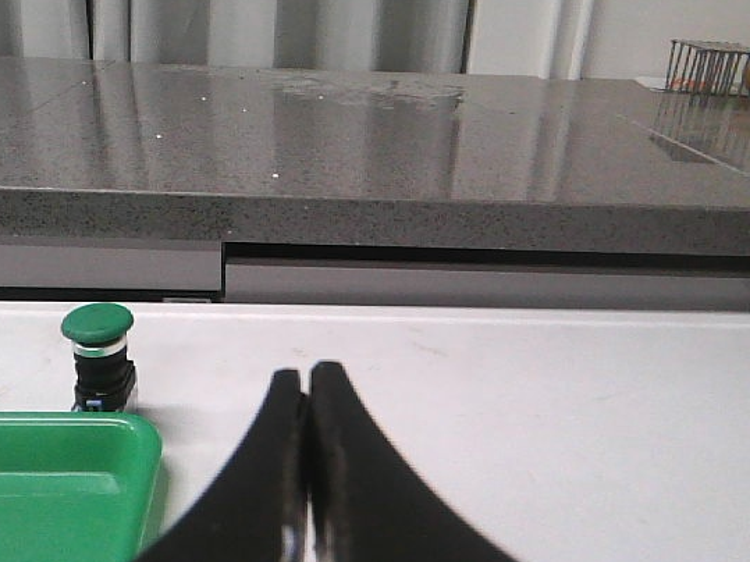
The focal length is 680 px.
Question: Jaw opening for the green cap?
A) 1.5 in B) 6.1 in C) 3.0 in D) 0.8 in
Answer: A

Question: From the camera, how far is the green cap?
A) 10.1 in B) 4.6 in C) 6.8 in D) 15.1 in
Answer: D

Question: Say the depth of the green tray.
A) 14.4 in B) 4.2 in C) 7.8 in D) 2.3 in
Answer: A

